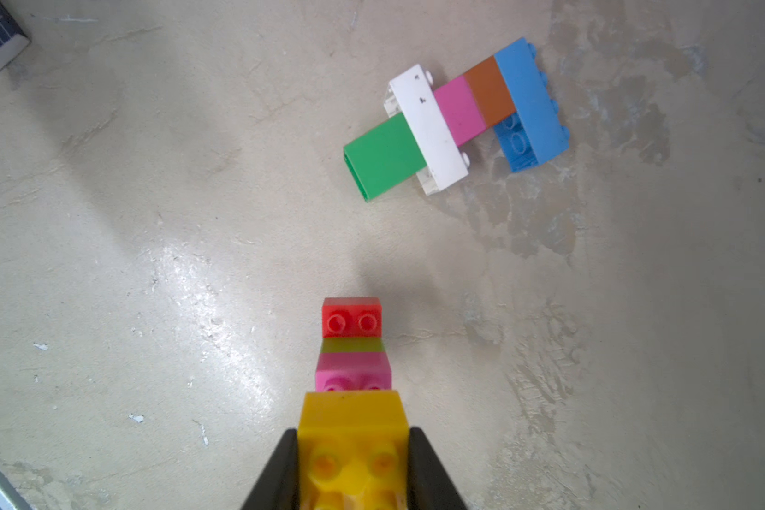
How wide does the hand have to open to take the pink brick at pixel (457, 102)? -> 2.0 cm or so.
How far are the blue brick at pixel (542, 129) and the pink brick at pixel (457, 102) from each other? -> Straight line: 5.3 cm.
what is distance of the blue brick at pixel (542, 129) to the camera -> Roughly 18.2 cm from the viewpoint.
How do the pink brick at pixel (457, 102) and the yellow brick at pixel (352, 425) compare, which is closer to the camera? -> The nearer one is the yellow brick.
